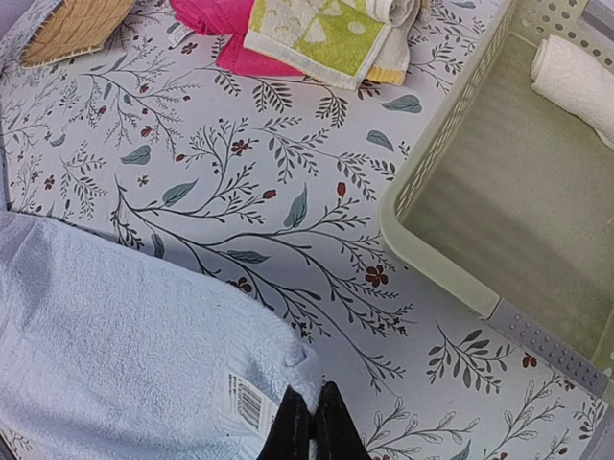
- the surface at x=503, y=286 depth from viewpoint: 190 mm
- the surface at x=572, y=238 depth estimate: 189 mm
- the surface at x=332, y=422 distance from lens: 69 mm
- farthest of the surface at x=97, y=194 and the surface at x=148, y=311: the surface at x=97, y=194
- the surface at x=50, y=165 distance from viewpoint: 269 mm
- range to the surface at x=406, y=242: 125 mm
